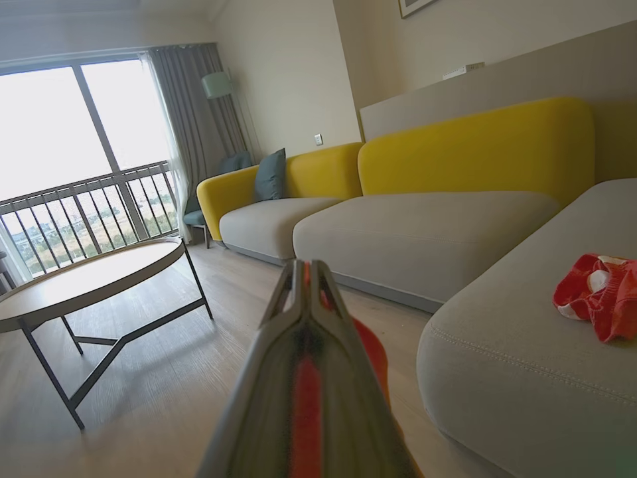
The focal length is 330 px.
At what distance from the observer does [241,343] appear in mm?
1384

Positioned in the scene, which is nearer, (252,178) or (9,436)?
(9,436)

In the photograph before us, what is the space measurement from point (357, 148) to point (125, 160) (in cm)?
240.9

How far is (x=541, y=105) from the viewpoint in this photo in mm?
1149

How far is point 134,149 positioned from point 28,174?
88.5cm

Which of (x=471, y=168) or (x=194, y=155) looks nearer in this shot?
(x=471, y=168)

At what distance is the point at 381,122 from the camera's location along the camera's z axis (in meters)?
2.06

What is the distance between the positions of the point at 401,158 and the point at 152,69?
8.832 feet

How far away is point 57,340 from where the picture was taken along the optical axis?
1.84 meters

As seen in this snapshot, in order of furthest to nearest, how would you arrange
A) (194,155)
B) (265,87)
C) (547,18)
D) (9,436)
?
(194,155) → (265,87) → (547,18) → (9,436)

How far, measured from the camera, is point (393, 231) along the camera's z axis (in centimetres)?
119.2

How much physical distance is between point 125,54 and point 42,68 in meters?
0.68

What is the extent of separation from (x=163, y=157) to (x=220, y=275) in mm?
1811

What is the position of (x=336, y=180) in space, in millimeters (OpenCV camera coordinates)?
(116, -382, 2121)

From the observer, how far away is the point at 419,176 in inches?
64.04

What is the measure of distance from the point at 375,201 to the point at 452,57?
41.61 inches

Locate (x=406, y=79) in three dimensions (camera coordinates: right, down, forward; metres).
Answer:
(0.594, -1.085, 2.163)

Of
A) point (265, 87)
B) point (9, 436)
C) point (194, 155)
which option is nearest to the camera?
point (9, 436)

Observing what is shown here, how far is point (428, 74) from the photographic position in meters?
2.04

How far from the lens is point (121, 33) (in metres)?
2.73

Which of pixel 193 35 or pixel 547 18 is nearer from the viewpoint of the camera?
pixel 547 18

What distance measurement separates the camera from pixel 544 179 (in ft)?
3.87

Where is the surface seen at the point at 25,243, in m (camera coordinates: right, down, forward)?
(-2.521, 0.039, 2.698)
